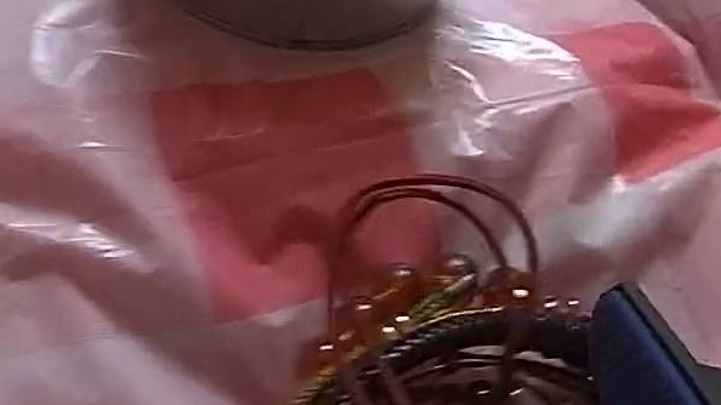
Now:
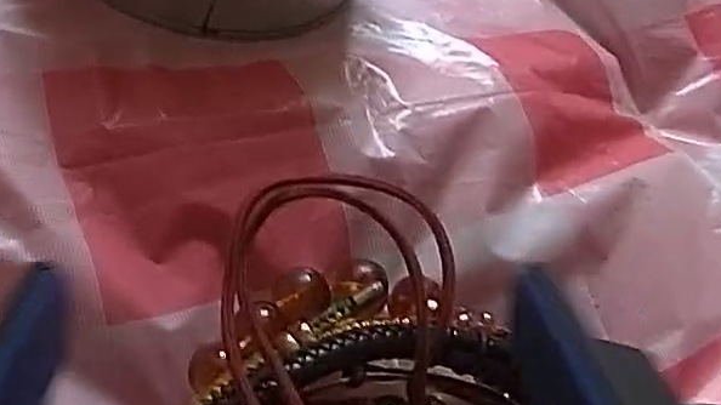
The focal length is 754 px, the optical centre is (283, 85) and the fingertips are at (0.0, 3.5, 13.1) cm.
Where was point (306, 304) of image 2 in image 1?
[403, 298]
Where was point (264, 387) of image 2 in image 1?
[365, 376]
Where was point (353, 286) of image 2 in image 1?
[446, 279]
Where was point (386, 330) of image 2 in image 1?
[477, 319]
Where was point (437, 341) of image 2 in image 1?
[525, 328]
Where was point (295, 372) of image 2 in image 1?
[394, 361]
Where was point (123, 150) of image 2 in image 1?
[226, 161]
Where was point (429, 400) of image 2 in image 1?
[518, 384]
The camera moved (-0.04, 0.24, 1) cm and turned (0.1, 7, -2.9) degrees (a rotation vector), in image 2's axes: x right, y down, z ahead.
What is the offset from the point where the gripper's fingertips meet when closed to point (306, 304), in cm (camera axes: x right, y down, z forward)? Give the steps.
Same point in image 1: (403, 298)
Lens distortion: small
Without the rotation = (403, 298) rotated by (-0.1, -7, 2.9) degrees = (299, 301)
Disparity in x = 299 − 306 = -7 px, too small to triangulate
Estimated depth ≈ 14.5 cm
Right of the camera ≈ 0.5 cm
Down from the camera ≈ 4.4 cm
Offset = (right, down, depth) − fingertips = (0.5, 4.4, 14.5) − (0.0, 3.5, 13.1) = (0.5, 0.9, 1.4) cm
Is that point where the fingertips would close? maybe
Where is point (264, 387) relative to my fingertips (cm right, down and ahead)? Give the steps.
Same point in image 1: (365, 376)
Lens distortion: too large to triangulate
Estimated depth ≈ 12.1 cm
Right of the camera ≈ -0.3 cm
Down from the camera ≈ 5.2 cm
Offset = (right, down, depth) − fingertips = (-0.3, 5.2, 12.1) − (0.0, 3.5, 13.1) = (-0.3, 1.7, -1.0) cm
Is that point where the fingertips would close? maybe
